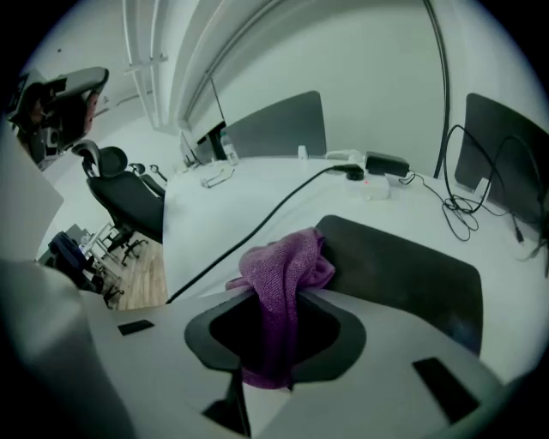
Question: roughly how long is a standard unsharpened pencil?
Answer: about 19 cm

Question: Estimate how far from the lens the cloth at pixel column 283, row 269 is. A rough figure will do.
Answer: 97 millimetres

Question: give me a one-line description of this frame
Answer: A fisheye wrist view of a gripper holding a purple cloth over a white desk with cables and a dark mat, with office chairs off to the left.

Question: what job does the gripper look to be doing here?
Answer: picking up or moving a cloth

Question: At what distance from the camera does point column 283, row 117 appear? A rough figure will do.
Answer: 457 millimetres

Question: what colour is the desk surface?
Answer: white

